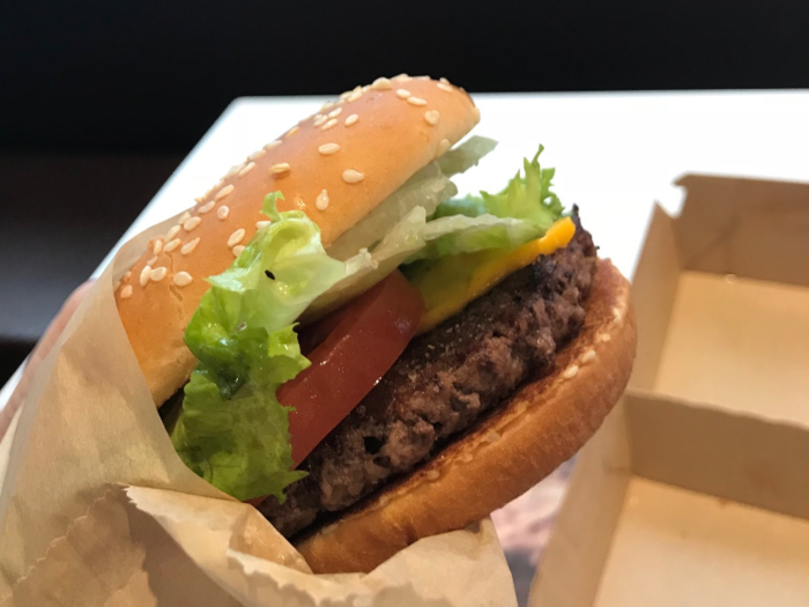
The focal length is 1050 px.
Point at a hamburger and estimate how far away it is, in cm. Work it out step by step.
Location: (376, 328)
Edge pixels: (136, 349), (629, 304)
Size in the image = sqrt((629 - 136)^2 + (349 - 304)^2) = 495 px
Real size ≈ 11.3 cm
Distance from the camera = focal length * real size / size in the image = 1050 * 11.3 / 495 = 24.0 cm
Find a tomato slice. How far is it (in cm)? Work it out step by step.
Location: (349, 358)
Edge pixels: (294, 460), (407, 282)
Size in the image = sqrt((407 - 294)^2 + (460 - 282)^2) = 211 px
Real size ≈ 4.7 cm
Distance from the camera = focal length * real size / size in the image = 1050 * 4.7 / 211 = 23.4 cm
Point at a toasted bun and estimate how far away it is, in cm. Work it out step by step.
Location: (365, 149)
Edge pixels: (126, 330), (445, 83)
Size in the image = sqrt((445 - 126)^2 + (330 - 83)^2) = 403 px
Real size ≈ 9.4 cm
Distance from the camera = focal length * real size / size in the image = 1050 * 9.4 / 403 = 24.5 cm
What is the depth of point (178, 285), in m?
0.24
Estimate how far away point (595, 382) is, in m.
0.24
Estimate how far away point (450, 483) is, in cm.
23.6
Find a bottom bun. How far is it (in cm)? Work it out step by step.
Location: (495, 445)
Edge pixels: (317, 572), (633, 332)
Size in the image = sqrt((633 - 317)^2 + (572 - 332)^2) = 397 px
Real size ≈ 9.1 cm
Distance from the camera = focal length * real size / size in the image = 1050 * 9.1 / 397 = 24.1 cm
